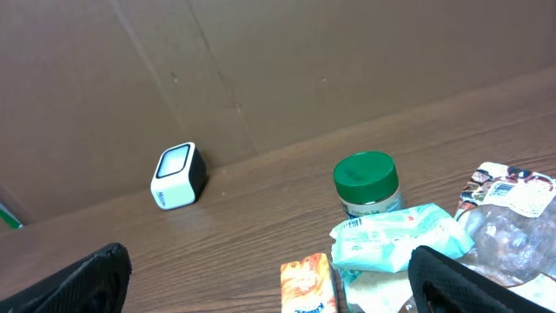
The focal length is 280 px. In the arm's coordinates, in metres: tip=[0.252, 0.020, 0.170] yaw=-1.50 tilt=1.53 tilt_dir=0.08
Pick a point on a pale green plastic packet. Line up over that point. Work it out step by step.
Pale green plastic packet: pixel (377, 238)
Spot straight below the gripper: below the image
Offset right in the image ≈ 0.048 m
Offset up in the image ≈ 0.128 m
Image right, in the arm's axes = (cos(yaw), sin(yaw)) = (cos(-1.50), sin(-1.50)) = (0.071, -0.997)
Image up, in the arm's axes = (-sin(yaw), cos(yaw)) = (0.997, 0.071)
Move = offset right · image right + offset up · image up = 0.048 · (0.071, -0.997) + 0.128 · (0.997, 0.071) = (0.131, -0.039) m
Target = tip + move = (0.252, 0.020) + (0.131, -0.039) = (0.383, -0.019) m
Distance to move = √(0.131² + (-0.039)²) = 0.137 m
Lined up already (within 0.02 m)? 0.137 ≥ 0.02, so no
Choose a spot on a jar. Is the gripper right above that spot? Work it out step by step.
Jar: pixel (366, 174)
Spot straight below the gripper: below the image
Offset right in the image ≈ 0.060 m
Offset up in the image ≈ 0.183 m
Image right, in the arm's axes = (cos(yaw), sin(yaw)) = (cos(-1.50), sin(-1.50)) = (0.071, -0.997)
Image up, in the arm's axes = (-sin(yaw), cos(yaw)) = (0.997, 0.071)
Move = offset right · image right + offset up · image up = 0.060 · (0.071, -0.997) + 0.183 · (0.997, 0.071) = (0.187, -0.047) m
Target = tip + move = (0.252, 0.020) + (0.187, -0.047) = (0.439, -0.027) m
Distance to move = √(0.187² + (-0.047)²) = 0.193 m
Lined up (within 0.02 m)? 0.193 ≥ 0.02, so no
